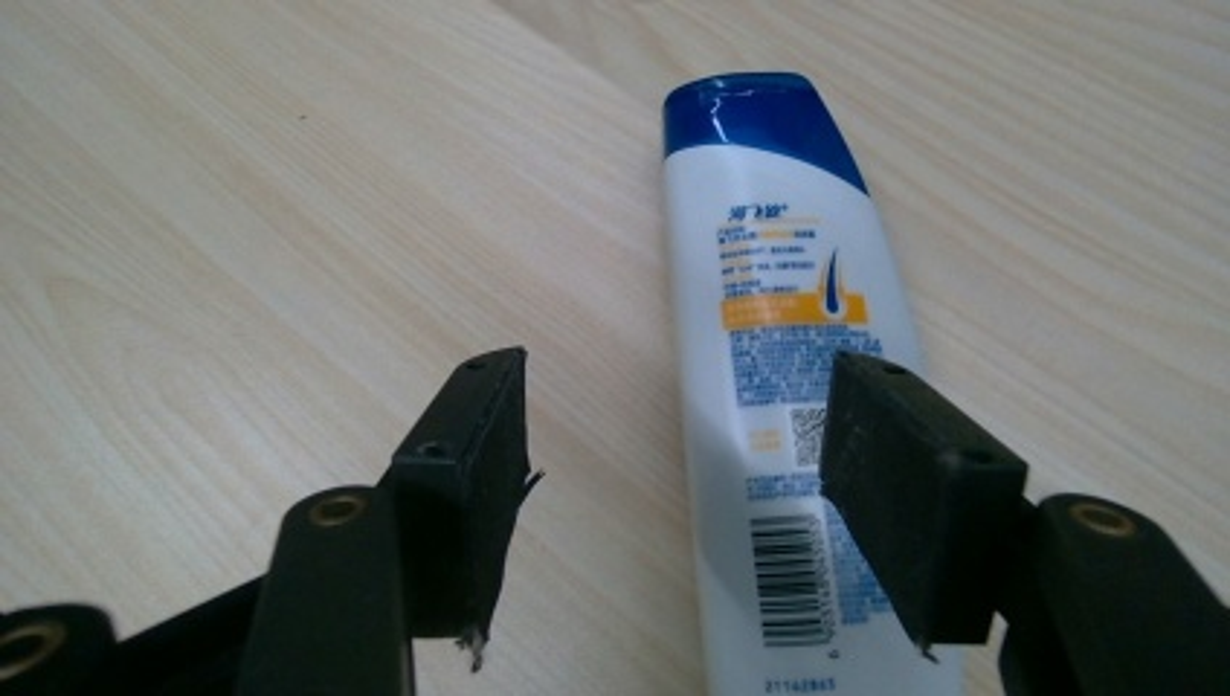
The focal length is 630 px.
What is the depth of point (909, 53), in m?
0.203
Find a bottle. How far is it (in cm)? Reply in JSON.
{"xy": [784, 274], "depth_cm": 14.8}
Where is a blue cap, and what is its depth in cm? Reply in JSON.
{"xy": [752, 108], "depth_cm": 16.1}
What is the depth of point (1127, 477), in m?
0.165
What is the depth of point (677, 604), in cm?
16.3
